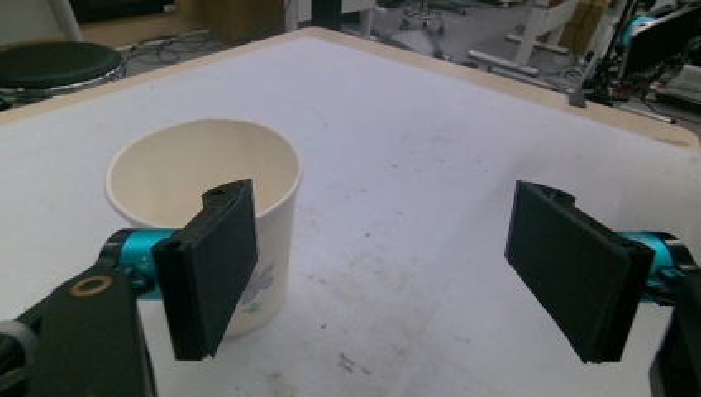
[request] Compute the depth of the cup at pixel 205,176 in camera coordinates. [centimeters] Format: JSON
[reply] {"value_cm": 17.1}
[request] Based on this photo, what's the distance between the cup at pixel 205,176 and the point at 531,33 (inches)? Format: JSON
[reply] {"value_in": 103.5}
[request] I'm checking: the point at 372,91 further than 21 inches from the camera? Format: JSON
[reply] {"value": false}
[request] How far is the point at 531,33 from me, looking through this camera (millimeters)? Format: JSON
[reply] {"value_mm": 2261}
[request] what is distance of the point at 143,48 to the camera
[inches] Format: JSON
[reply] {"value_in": 86.8}
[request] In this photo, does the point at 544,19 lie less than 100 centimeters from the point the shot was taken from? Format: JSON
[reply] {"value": false}
